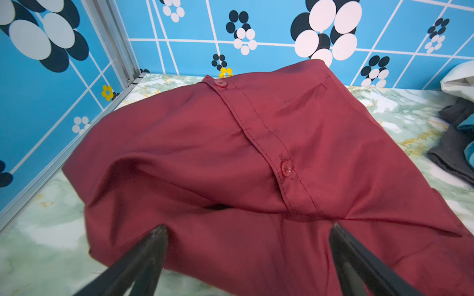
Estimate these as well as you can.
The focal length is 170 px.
the maroon cloth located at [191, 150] separation from fingertips - 59 mm
